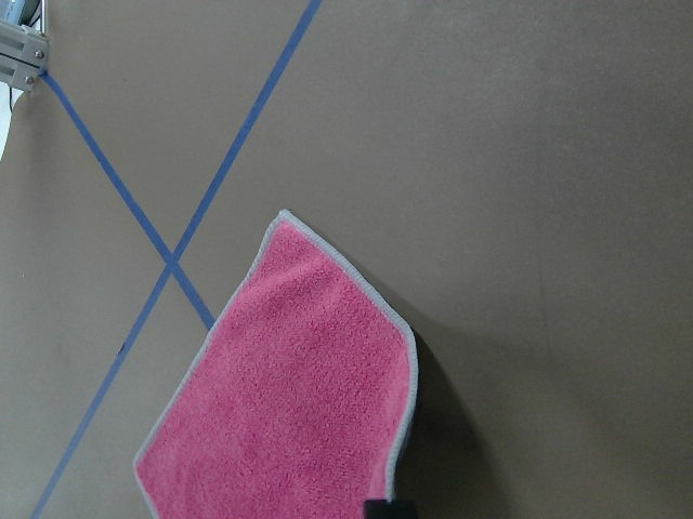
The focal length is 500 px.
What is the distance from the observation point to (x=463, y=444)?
0.761ft

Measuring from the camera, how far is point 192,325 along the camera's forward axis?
1.189 ft

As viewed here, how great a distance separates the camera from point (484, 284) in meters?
0.234

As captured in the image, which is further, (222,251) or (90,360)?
(90,360)

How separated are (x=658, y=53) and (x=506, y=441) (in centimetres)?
17.4

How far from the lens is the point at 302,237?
301mm

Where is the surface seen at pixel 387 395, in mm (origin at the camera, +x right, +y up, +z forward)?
(21, -70, 255)

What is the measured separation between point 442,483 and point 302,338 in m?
0.107

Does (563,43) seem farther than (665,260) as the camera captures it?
Yes

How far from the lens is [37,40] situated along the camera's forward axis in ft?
1.842

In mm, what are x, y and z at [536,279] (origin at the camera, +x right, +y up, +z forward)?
(84, -10, 220)

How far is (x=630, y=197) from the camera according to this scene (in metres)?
0.201

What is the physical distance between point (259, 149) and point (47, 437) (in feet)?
1.223

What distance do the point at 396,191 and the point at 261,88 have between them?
0.140m

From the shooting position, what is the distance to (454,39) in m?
0.257

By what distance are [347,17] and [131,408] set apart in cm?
33.3

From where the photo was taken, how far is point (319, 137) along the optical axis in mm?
307

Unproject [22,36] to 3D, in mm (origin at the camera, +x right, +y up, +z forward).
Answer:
(-360, 247, 551)

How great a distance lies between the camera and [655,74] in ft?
0.654

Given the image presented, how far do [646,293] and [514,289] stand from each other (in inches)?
2.04

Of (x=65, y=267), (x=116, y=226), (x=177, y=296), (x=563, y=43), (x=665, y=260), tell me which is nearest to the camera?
(x=665, y=260)

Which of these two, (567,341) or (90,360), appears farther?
(90,360)

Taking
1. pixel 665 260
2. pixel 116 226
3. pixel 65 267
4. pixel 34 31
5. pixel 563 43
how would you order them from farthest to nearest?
pixel 34 31 → pixel 65 267 → pixel 116 226 → pixel 563 43 → pixel 665 260
